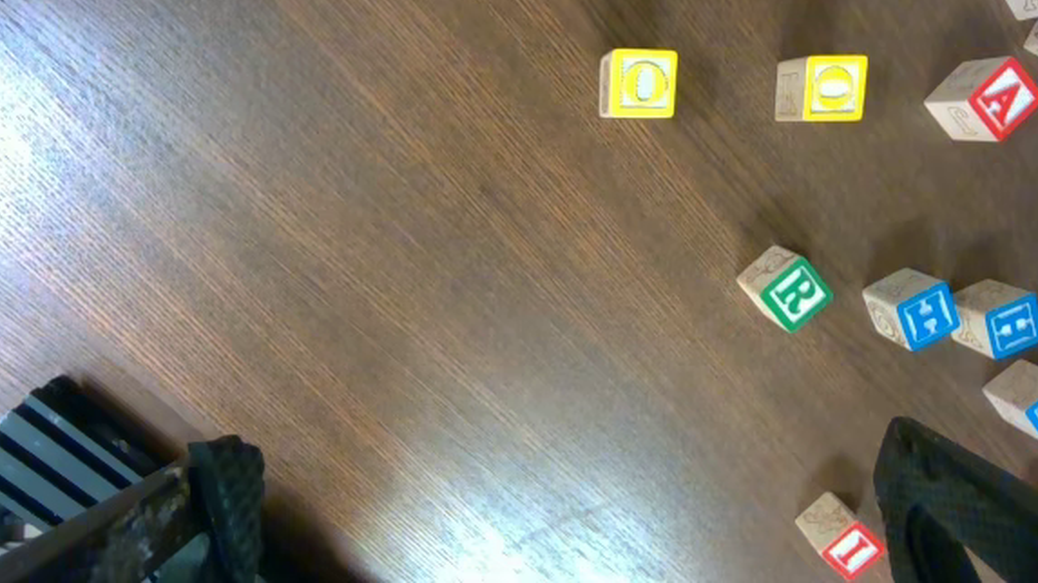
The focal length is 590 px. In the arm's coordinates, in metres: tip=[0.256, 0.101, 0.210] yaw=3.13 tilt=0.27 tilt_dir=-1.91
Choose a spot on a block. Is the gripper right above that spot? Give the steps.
Block: pixel (636, 69)
Where the gripper would land: (512, 238)
Error right in the picture ~ 0.056 m
Error up in the picture ~ 0.084 m
Picture right, in the arm's axes = (cos(yaw), sin(yaw)) = (cos(3.13), sin(3.13)) = (-1.000, 0.012)
Picture up, in the arm's axes = (-sin(yaw), cos(yaw)) = (-0.012, -1.000)
Move = error right * picture right + error up * picture up = 0.056 * (-1.000, 0.012) + 0.084 * (-0.012, -1.000) = (-0.057, -0.083) m
Target = tip + move = (0.256, 0.101) + (-0.057, -0.083) = (0.199, 0.018) m
Length of the move = sqrt((-0.057)**2 + (-0.083)**2) = 0.101 m
Lined up (within 0.02 m)? 0.101 >= 0.02, so no
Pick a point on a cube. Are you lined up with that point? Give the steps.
Cube: pixel (906, 299)
Where the gripper would land: (512, 238)
Error right in the picture ~ 0.207 m
Error up in the picture ~ -0.029 m
Picture right, in the arm's axes = (cos(yaw), sin(yaw)) = (cos(3.13), sin(3.13)) = (-1.000, 0.012)
Picture up, in the arm's axes = (-sin(yaw), cos(yaw)) = (-0.012, -1.000)
Move = error right * picture right + error up * picture up = 0.207 * (-1.000, 0.012) + (-0.029) * (-0.012, -1.000) = (-0.207, 0.031) m
Target = tip + move = (0.256, 0.101) + (-0.207, 0.031) = (0.049, 0.132) m
Length of the move = sqrt((-0.207)**2 + 0.031**2) = 0.209 m
Lined up (within 0.02 m)? 0.209 >= 0.02, so no
